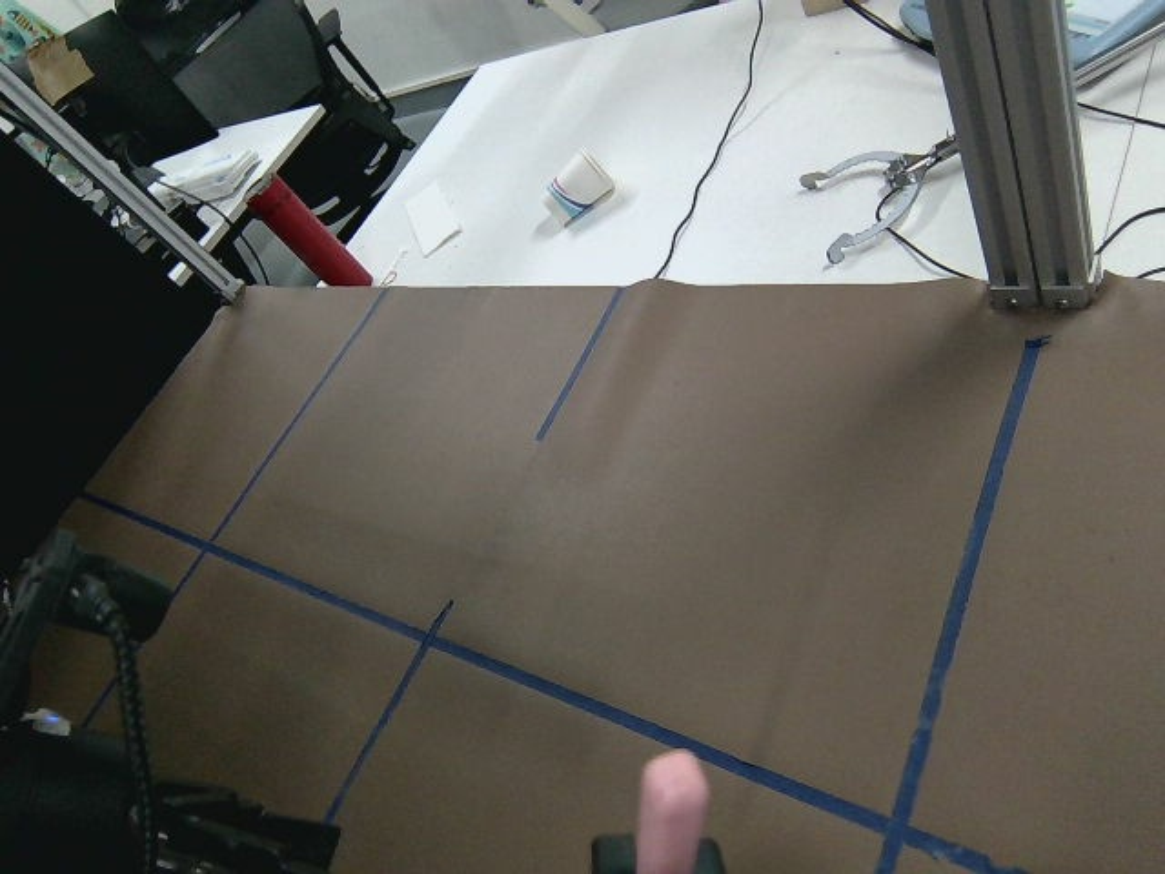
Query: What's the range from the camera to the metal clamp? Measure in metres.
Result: 0.893
